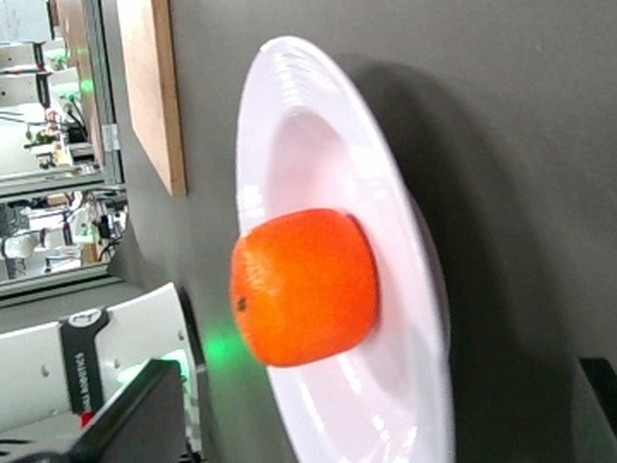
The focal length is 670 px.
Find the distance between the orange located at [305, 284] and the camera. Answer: Looks like 27.0 centimetres.
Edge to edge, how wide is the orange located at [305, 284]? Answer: Around 6.3 centimetres across.
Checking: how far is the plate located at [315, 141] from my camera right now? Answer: 30.3 centimetres from the camera.
